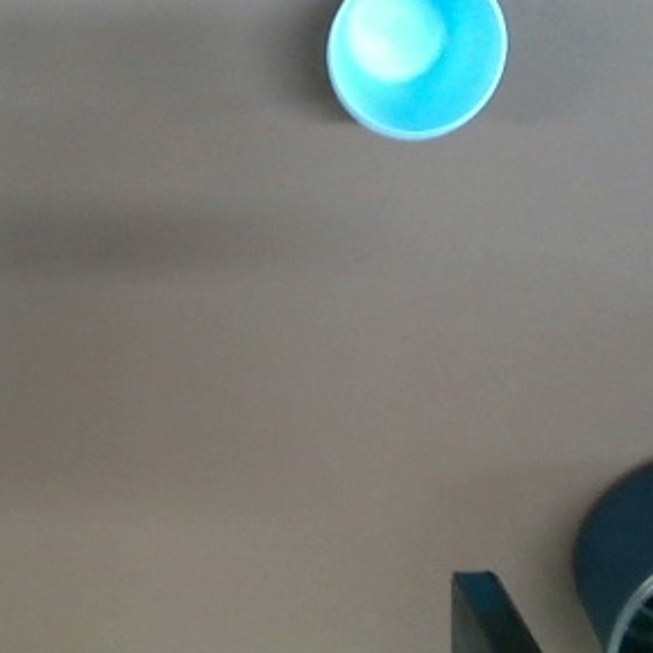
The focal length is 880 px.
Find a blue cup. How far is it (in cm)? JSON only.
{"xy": [418, 35], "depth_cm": 44.5}
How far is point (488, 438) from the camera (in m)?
0.540
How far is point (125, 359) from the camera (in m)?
0.526
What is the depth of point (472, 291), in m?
0.503
